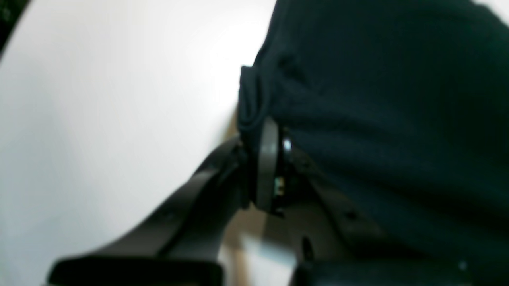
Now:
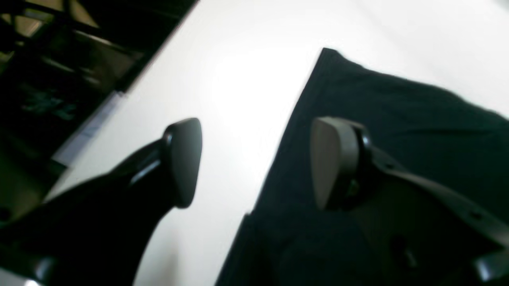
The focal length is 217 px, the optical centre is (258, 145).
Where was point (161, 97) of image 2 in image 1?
[67, 36]
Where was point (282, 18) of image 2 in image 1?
out of view
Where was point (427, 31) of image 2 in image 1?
out of view
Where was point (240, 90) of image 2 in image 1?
[192, 28]
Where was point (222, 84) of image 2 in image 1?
[164, 17]
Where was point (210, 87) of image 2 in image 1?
[146, 22]
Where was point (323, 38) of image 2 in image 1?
out of view
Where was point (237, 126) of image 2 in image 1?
[191, 84]
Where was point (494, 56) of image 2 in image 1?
out of view
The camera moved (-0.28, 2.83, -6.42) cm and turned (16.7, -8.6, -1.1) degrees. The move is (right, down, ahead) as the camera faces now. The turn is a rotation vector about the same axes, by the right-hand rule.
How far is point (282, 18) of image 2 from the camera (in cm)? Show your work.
In image 1: out of view, so can't triangulate
Estimated depth ~ 33.5 cm
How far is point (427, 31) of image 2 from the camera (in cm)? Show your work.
In image 1: out of view, so can't triangulate
Estimated depth ~ 31.2 cm
